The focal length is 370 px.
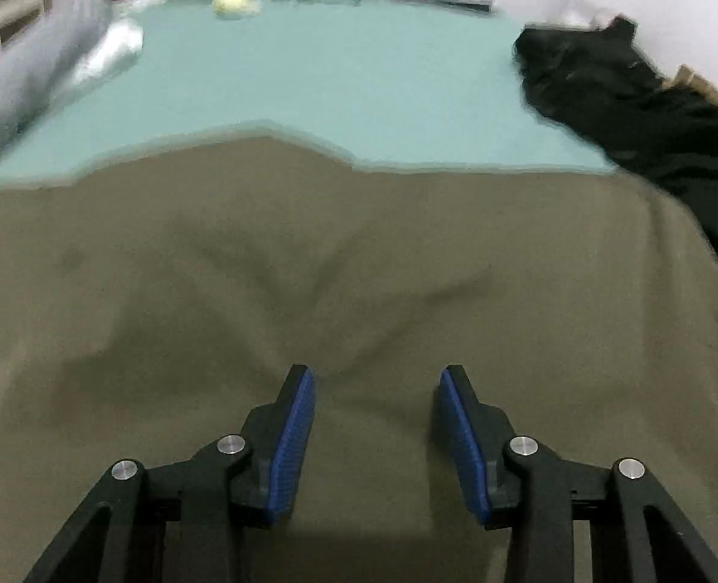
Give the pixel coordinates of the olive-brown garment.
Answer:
[321, 317]

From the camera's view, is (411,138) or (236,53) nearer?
(411,138)

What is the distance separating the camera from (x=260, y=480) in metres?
0.072

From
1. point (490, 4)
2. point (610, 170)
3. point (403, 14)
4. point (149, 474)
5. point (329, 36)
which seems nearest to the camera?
point (149, 474)

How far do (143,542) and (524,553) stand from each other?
7.1cm

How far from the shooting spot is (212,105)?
1.085ft

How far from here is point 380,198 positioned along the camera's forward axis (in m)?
0.195

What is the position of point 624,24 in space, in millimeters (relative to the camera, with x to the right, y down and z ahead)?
(1375, -1386, 1181)

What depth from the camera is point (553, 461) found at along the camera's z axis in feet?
0.227

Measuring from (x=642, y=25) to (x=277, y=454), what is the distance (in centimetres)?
245.4

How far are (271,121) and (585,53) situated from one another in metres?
0.480

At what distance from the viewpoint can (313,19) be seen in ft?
1.926

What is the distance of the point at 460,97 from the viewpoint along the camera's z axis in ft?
1.314

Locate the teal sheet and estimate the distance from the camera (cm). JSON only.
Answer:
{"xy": [321, 75], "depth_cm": 39.5}

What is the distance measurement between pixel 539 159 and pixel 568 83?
0.196 m

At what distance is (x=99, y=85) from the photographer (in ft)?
1.207

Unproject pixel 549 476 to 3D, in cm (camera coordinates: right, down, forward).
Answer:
(4.0, 4.0, 6.4)

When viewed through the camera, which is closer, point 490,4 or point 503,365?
point 503,365

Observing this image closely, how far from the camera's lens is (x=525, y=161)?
12.90 inches
